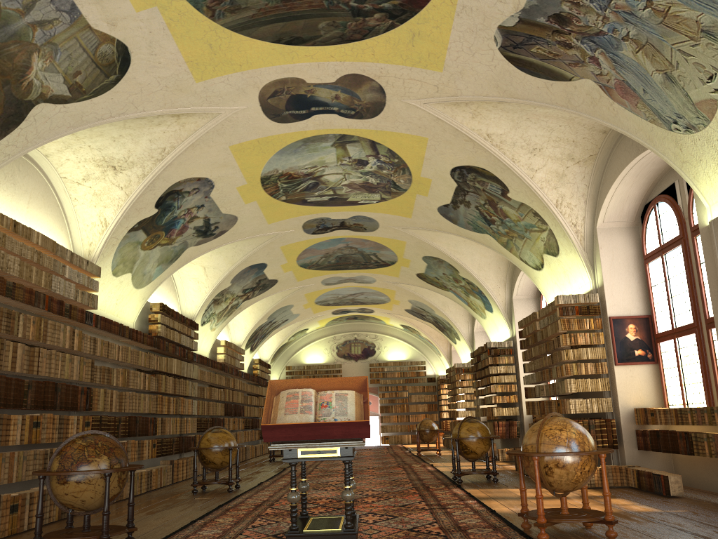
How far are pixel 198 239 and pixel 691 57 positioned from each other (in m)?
12.6

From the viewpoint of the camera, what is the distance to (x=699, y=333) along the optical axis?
1093 cm

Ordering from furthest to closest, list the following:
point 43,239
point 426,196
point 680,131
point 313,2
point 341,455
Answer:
1. point 426,196
2. point 43,239
3. point 313,2
4. point 680,131
5. point 341,455

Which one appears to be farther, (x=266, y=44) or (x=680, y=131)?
(x=266, y=44)

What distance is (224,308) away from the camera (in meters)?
23.2

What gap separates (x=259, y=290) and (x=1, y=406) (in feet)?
50.0

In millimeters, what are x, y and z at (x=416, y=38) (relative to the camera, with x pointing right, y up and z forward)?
(910, 3865, 9897)

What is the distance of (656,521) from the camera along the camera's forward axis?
8127mm

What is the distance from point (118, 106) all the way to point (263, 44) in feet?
8.62

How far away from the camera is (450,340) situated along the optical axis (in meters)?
32.0

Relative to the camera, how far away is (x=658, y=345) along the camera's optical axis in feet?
40.8

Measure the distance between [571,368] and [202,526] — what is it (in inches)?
303

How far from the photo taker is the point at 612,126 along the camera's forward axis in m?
9.67

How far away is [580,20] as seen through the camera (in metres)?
8.27

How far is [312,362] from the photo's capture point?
38324 mm

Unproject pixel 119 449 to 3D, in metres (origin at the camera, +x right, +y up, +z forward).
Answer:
(-3.00, -2.09, 7.78)

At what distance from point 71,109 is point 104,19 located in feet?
5.99

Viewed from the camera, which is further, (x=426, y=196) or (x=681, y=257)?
(x=426, y=196)

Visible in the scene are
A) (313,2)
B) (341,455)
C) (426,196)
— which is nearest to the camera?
(341,455)

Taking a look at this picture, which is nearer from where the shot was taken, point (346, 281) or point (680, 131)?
point (680, 131)

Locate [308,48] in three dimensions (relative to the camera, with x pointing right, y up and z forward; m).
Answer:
(-0.85, 3.87, 10.34)

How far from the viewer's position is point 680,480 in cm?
1024

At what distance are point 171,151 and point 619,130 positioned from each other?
831cm
